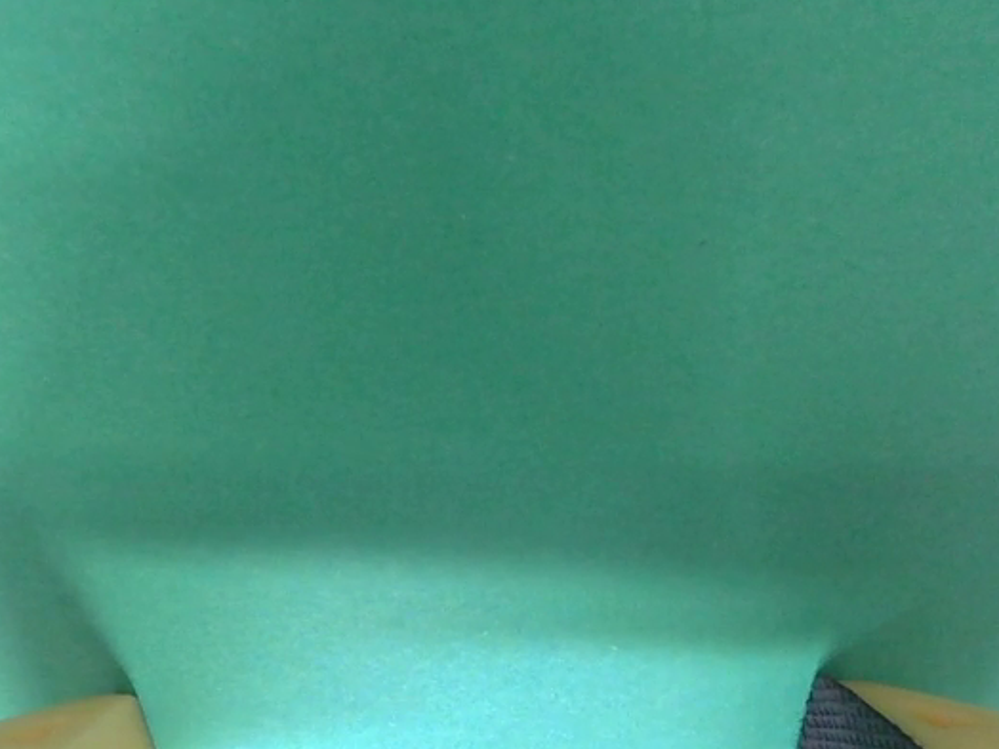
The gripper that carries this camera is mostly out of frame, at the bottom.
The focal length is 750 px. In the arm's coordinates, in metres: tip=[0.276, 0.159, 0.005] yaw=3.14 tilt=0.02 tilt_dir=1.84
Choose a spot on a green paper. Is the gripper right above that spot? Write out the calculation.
Green paper: at (468, 267)
Where the gripper would land: (482, 719)
Error right in the image ≈ 0.000 m
Error up in the image ≈ 0.058 m
Image right, in the arm's axes = (cos(yaw), sin(yaw)) = (cos(3.14), sin(3.14)) = (-1.000, 0.002)
Image up, in the arm's axes = (-sin(yaw), cos(yaw)) = (-0.002, -1.000)
Move = error right * image right + error up * image up = 0.000 * (-1.000, 0.002) + 0.058 * (-0.002, -1.000) = (0.000, -0.058) m
New position = tip + move = (0.276, 0.159) + (0.000, -0.058) = (0.276, 0.101) m
Distance to move = sqrt(0.000^2 + (-0.058)^2) = 0.058 m
Lined up (within 0.02 m)? 0.058 >= 0.02, so no
